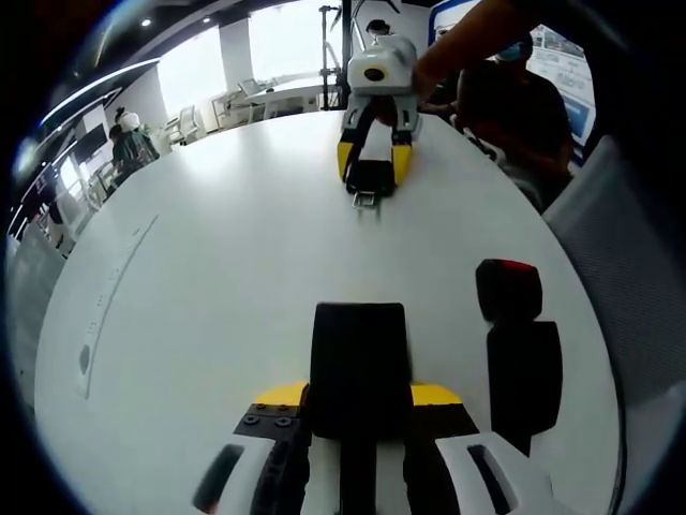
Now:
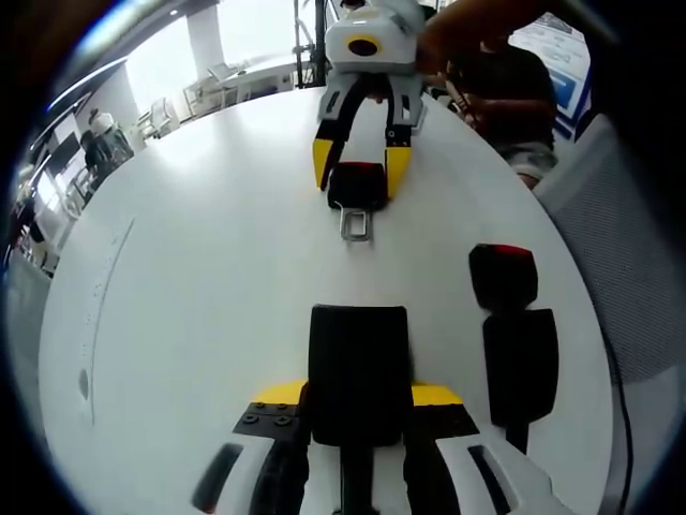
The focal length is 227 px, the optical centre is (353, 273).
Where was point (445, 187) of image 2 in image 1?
[457, 208]
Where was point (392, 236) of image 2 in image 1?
[403, 250]
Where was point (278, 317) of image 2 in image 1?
[286, 314]
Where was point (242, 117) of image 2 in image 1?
[268, 132]
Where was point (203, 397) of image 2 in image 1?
[200, 384]
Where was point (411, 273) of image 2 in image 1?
[419, 284]
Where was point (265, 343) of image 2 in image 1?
[271, 338]
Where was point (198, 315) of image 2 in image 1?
[209, 306]
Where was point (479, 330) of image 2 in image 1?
[483, 343]
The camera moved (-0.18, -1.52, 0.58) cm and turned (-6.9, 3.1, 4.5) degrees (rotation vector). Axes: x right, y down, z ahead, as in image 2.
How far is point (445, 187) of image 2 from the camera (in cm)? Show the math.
Match in image 1: (457, 208)
Lens distortion: too large to triangulate
Estimated depth ≈ 21.2 cm
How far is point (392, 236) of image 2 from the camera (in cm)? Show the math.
Match in image 1: (403, 250)
Lens distortion: small
Corrected for the turn = (403, 250) rotated by (6.9, -3.1, -4.5) degrees = (388, 219)
Disparity in y = 219 - 236 = -17 px
Pixels from centre = 219 - 273 = -54 px
Depth = (focal length · move down - pixels from centre · move ahead) / disparity = (227 · (-1.52) - (-54) · 0.58) / (-17) = (-345.04 - (-31.32)) / (-17) = -313.72 / (-17) = 18.5 cm
